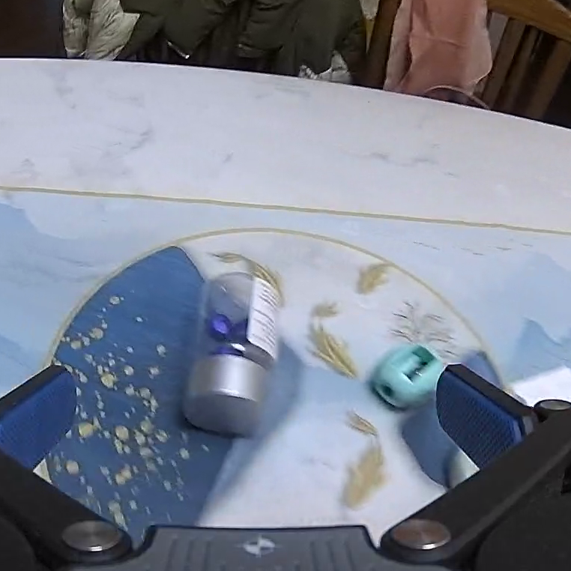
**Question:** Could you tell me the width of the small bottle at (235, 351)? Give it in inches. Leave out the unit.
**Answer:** 1.4

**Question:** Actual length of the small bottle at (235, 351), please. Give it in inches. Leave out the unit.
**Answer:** 3.0

